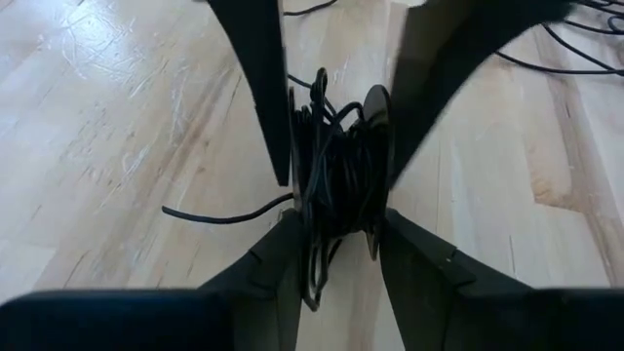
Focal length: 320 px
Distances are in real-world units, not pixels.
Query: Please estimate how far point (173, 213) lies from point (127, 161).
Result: 4.1 centimeters.
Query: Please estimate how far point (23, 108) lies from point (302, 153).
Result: 17.4 centimeters.
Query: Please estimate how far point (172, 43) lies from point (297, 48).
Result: 8.5 centimeters.
